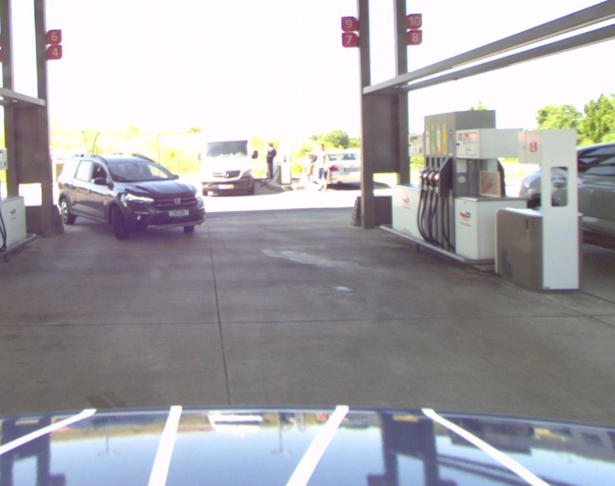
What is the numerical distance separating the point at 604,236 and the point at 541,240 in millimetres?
1743

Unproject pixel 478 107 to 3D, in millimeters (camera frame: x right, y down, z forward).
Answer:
(11613, -9903, 38602)

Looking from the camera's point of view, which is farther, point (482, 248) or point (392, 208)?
point (392, 208)

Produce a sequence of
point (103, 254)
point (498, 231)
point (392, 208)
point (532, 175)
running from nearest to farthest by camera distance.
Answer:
1. point (532, 175)
2. point (498, 231)
3. point (103, 254)
4. point (392, 208)

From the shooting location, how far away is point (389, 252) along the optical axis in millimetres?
8662

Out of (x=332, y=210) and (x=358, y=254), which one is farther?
(x=332, y=210)

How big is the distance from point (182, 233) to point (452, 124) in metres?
5.51

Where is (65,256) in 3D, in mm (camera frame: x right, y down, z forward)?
(-4128, 306, 7794)

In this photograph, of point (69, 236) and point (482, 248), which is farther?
point (69, 236)

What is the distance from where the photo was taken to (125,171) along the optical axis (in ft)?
31.3

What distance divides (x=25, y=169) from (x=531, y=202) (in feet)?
28.3

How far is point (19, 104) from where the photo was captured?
7.01m

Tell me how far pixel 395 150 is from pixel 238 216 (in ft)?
15.0

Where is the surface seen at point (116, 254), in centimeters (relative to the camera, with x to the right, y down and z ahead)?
(-331, 25, 809)

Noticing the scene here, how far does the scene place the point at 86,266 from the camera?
7108 mm

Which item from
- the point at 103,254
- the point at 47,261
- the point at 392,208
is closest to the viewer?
the point at 47,261

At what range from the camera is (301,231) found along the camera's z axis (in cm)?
1081

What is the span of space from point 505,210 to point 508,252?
3.21ft

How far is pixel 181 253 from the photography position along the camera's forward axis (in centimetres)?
821

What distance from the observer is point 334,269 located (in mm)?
7413

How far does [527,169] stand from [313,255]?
3502 mm

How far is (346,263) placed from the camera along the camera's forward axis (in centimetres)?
778

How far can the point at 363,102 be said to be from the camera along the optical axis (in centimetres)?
962
